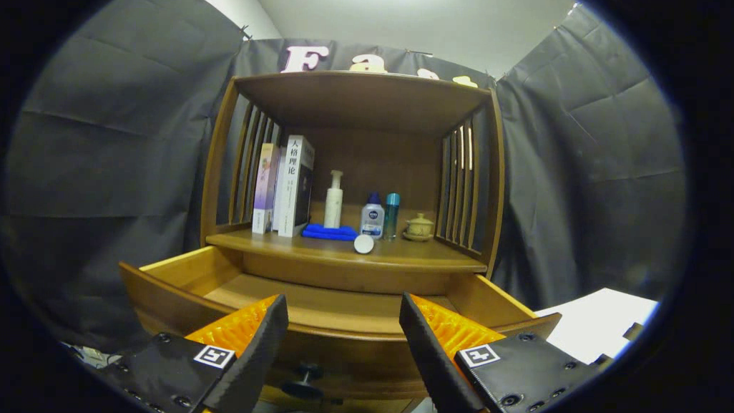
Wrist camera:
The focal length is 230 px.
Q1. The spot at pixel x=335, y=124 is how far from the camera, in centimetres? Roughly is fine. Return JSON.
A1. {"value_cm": 67}

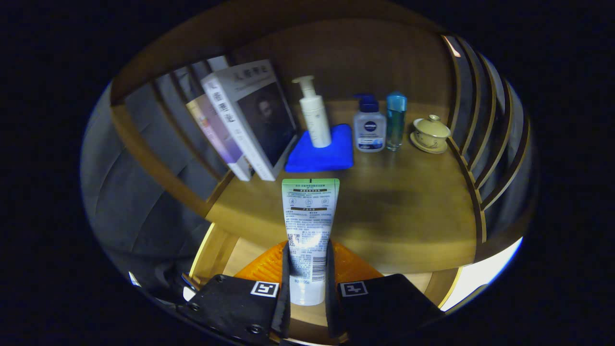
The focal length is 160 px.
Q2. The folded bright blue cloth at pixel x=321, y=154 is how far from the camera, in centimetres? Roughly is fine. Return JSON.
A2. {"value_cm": 31}

